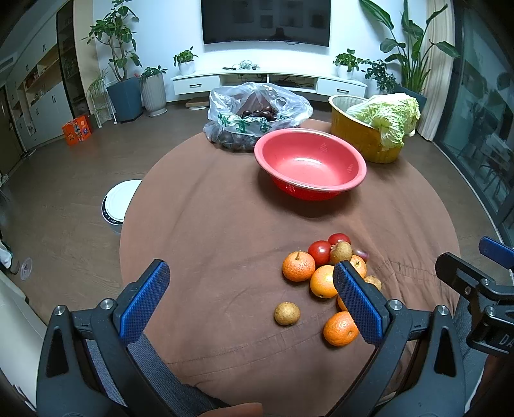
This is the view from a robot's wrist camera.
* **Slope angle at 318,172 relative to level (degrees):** 1
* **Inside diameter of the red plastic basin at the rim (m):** 0.181
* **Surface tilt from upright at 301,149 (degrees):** 34
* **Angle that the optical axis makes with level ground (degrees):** 47
